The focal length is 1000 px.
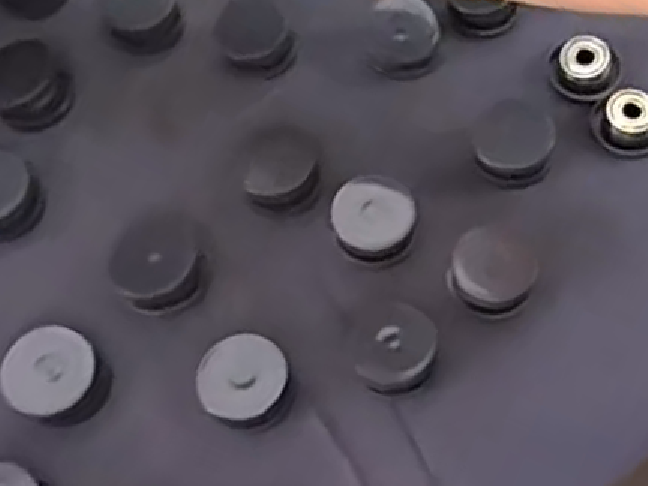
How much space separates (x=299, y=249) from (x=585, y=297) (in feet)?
0.39

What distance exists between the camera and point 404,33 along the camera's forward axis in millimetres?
449

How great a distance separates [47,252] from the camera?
43.5 cm

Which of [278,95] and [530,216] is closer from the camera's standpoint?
[530,216]

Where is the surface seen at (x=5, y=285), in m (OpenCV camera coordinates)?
(-0.124, 0.017, 0.431)

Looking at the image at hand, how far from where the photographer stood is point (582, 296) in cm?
38.9

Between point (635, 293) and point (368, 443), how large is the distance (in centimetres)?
12.0

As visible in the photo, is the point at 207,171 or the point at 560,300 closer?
the point at 560,300

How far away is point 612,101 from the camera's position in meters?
0.41

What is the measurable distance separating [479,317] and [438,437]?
49 millimetres

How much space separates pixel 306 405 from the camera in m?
0.39

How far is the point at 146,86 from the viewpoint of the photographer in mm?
463

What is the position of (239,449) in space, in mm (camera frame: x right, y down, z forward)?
(-29, 76, 381)

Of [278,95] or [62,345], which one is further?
[278,95]

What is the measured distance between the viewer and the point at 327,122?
44.4 centimetres

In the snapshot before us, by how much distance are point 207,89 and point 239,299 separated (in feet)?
0.34

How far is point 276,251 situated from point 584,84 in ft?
0.50

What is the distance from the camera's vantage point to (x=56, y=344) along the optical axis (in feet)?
1.30

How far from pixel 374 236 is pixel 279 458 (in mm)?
91

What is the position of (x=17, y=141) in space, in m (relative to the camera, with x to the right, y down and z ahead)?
(-0.128, -0.044, 0.462)

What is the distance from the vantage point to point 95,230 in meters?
0.43
